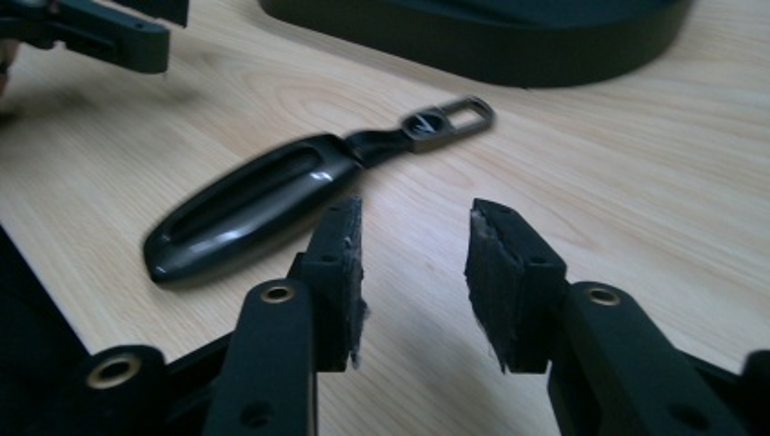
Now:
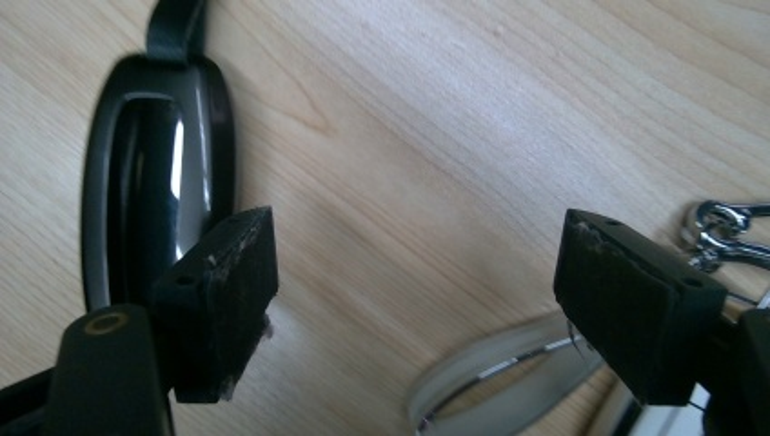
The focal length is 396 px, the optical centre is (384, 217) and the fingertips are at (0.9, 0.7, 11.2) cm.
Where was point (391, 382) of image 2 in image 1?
out of view
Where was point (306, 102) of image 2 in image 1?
[566, 226]
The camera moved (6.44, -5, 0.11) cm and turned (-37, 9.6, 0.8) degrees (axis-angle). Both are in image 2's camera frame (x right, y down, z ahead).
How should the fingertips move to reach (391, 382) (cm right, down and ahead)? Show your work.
Match in image 1: out of view, so can't triangulate
Depth ≈ 11.9 cm
Right of the camera = (x - centre x) × depth / focal length = (391 - 384) × 11.9 / 396 = 0.2 cm
Down from the camera = (y - centre y) × depth / focal length = (382 - 217) × 11.9 / 396 = 5.0 cm
From the fingertips = (right, down, depth) - fingertips = (0.2, 5.0, 11.9) - (0.9, 0.7, 11.2) = (-0.7, 4.3, 0.7) cm
Between the fingers? no
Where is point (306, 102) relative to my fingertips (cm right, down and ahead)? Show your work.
Match in image 1: (566, 226)
Lens distortion: small
Corrected for the turn = (566, 226) rotated by (37, -9.6, -0.8) degrees = (517, -61)
Parallax in x = 517 - 306 = 211 px
Pixels from centre = 517 - 384 = 133 px
Depth = (focal length × move right - pixels from centre × move ahead) / parallax = (396 × 6.44 - 133 × 0.11) / 211 = (2550.24 - 14.63) / 211 = 2535.61 / 211 = 12.0 cm
Right of the camera = (x - centre x) × depth / focal length = (306 - 384) × 12.0 / 396 = -2.4 cm
Down from the camera = (y - centre y) × depth / focal length = (102 - 217) × 12.0 / 396 = -3.5 cm
From the fingertips = (right, down, depth) - fingertips = (-2.4, -3.5, 12.0) - (0.9, 0.7, 11.2) = (-3.3, -4.2, 0.8) cm
Between the fingers? no
